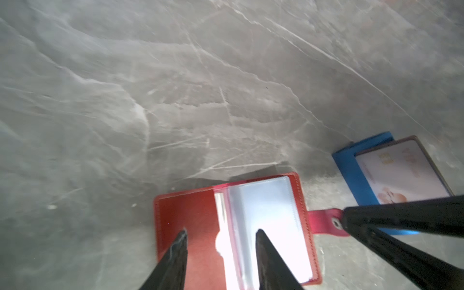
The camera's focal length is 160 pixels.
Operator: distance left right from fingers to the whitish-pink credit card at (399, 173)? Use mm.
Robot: Right: 190 mm.
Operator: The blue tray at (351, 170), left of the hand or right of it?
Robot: Right.
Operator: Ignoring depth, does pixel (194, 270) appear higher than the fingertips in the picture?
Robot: No.
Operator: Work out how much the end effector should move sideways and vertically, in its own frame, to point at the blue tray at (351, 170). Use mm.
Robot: Right: 158 mm; down: 31 mm.
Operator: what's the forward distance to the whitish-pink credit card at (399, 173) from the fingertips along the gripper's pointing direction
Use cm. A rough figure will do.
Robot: Around 8 cm.
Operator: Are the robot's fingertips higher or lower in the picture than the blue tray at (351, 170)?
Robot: Lower.
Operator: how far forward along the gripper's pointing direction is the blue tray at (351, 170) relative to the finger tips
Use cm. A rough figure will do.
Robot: Around 11 cm.
